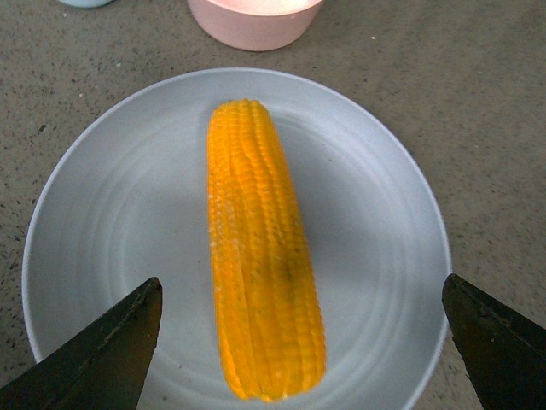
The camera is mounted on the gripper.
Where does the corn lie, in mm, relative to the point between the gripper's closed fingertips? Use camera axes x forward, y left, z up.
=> (42, 9, -35)
